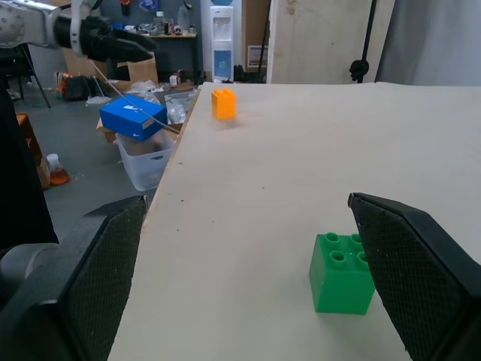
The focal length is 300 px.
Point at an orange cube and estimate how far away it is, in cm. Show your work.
Pixel: (222, 98)
Opposite edges: (223, 89), (224, 119)
Size in the image = √((224 − 223)² + (119 − 89)²) = 30 px
Real size ≈ 4.6 cm
Distance from the camera = focal length × real size / size in the image = 300 × 4.6 / 30 = 46.0 cm
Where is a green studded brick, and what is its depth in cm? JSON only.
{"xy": [340, 274], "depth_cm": 16.5}
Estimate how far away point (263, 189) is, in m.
0.301
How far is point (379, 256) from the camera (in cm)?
8.5
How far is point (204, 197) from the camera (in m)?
0.289
